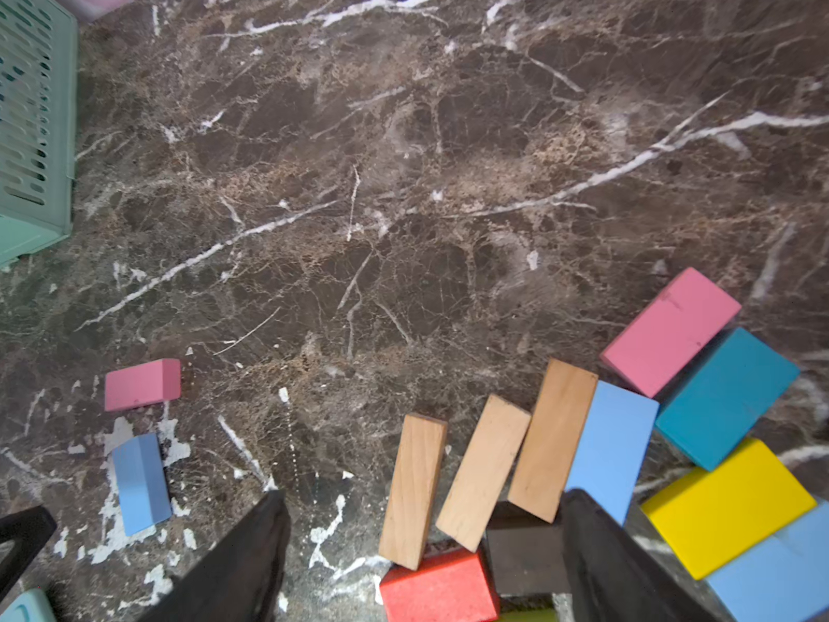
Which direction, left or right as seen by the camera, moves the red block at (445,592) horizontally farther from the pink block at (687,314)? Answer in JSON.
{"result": "left"}

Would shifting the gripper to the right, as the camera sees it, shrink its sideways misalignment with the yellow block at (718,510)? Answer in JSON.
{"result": "yes"}

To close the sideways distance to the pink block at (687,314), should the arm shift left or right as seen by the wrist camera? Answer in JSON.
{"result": "right"}

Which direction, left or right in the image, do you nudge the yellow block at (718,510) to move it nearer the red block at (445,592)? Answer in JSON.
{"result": "left"}

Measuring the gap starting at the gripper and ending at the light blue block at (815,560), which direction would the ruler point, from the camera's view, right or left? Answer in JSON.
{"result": "right"}

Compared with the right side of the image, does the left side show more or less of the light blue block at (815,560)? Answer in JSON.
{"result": "less"}

